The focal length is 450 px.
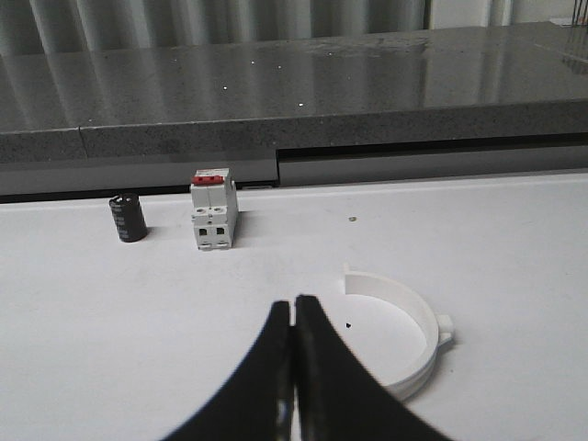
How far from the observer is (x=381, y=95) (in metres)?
0.581

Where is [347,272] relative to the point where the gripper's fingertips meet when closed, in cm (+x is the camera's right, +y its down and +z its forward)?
(4.6, 2.2, 27.6)

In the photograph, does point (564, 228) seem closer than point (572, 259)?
No

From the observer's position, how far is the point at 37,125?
556 mm

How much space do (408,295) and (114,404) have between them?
0.230 metres

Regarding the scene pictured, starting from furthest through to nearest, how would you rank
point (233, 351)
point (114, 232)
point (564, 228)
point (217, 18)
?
point (217, 18)
point (114, 232)
point (564, 228)
point (233, 351)

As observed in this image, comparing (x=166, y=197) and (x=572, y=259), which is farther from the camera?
(x=166, y=197)

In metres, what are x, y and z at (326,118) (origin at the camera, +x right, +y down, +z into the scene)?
(0.041, -0.105, 0.522)

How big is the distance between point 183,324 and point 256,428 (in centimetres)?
32.9

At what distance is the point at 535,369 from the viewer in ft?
1.028

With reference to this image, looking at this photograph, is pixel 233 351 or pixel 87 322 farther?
pixel 87 322

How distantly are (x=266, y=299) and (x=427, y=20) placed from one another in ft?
2.827

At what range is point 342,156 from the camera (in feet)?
1.895

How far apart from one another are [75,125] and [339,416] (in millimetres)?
561

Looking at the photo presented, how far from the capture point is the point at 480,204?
51.6cm

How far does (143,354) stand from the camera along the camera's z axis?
13.76 inches

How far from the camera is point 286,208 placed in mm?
537

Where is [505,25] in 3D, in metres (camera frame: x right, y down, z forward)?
(0.480, -0.413, 1.022)

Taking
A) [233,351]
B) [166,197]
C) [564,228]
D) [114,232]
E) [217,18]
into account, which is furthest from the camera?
[217,18]

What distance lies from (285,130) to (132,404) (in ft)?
1.084

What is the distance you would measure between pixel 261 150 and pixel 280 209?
82 millimetres

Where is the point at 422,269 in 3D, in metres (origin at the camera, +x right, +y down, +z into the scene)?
(0.121, 0.055, 0.419)

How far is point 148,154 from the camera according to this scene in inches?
21.57

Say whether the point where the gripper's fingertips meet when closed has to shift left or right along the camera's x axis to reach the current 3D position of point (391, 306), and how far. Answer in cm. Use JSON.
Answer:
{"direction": "right", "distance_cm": 8.1}

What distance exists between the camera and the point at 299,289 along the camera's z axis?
0.404m

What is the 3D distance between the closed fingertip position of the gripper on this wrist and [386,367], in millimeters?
232

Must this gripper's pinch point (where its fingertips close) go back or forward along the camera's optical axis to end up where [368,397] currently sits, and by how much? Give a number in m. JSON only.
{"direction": "back", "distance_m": 0.046}
